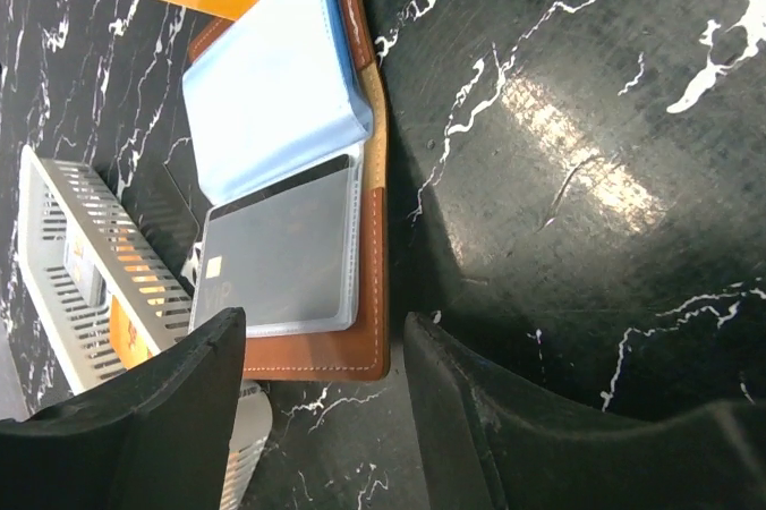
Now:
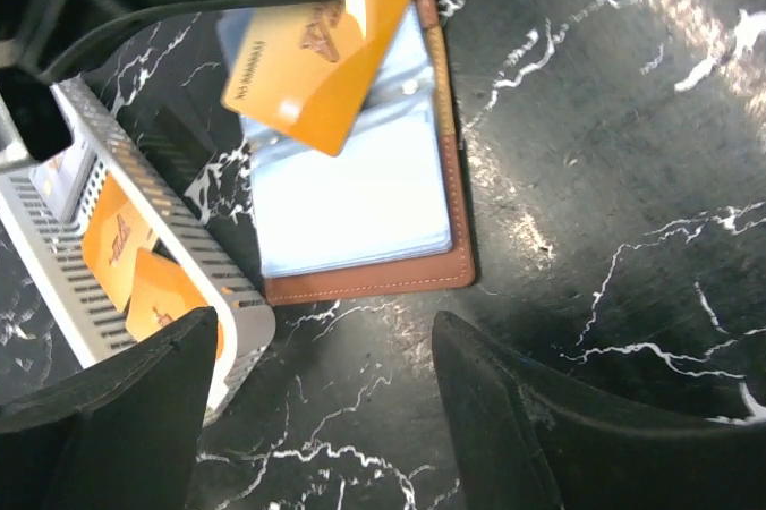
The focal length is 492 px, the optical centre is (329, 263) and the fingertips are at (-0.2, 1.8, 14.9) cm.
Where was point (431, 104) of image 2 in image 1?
[363, 156]
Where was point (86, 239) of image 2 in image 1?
[111, 323]
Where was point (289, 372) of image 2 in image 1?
[292, 466]
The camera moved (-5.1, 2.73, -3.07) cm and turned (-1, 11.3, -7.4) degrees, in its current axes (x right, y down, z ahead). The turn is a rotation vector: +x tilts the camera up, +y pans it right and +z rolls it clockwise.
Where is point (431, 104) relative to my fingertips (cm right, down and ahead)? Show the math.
Same point in image 1: (363, 156)
Lens distortion: small
With the camera's turn undone = (363, 156) rotated by (1, -11.3, 7.4) degrees = (280, 146)
Disparity in x = 280 - 431 = -151 px
Pixels from centre = 280 - 329 = -49 px
Depth = (focal length · move right - pixels from centre · move ahead) / disparity = (492 · (-5.1) - (-49) · (-3.07)) / (-151) = (-2509.2 - 150.43) / (-151) = -2659.63 / (-151) = 17.6 cm
Right of the camera = (x - centre x) · depth / focal length = (431 - 329) · 17.6 / 492 = 3.6 cm
Down from the camera = (y - centre y) · depth / focal length = (104 - 263) · 17.6 / 492 = -5.7 cm
From the fingertips = (right, down, depth) - fingertips = (3.6, -5.7, 17.6) - (-0.2, 1.8, 14.9) = (3.8, -7.5, 2.7) cm
Between the fingers? no
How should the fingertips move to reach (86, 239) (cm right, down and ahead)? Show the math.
Same point in image 1: (111, 323)
Lens distortion: small
With the camera's turn undone = (111, 323) rotated by (1, -11.3, 7.4) degrees = (-24, 282)
Disparity in x = -24 - 86 = -110 px
Pixels from centre = -24 - 329 = -353 px
Depth = (focal length · move right - pixels from centre · move ahead) / disparity = (492 · (-5.1) - (-353) · (-3.07)) / (-110) = (-2509.2 - 1083.71) / (-110) = -3592.91 / (-110) = 32.7 cm
Right of the camera ≈ -16.4 cm
Down from the camera ≈ -1.6 cm
From the fingertips = (right, down, depth) - fingertips = (-16.4, -1.6, 32.7) - (-0.2, 1.8, 14.9) = (-16.2, -3.4, 17.8) cm
Between the fingers? no
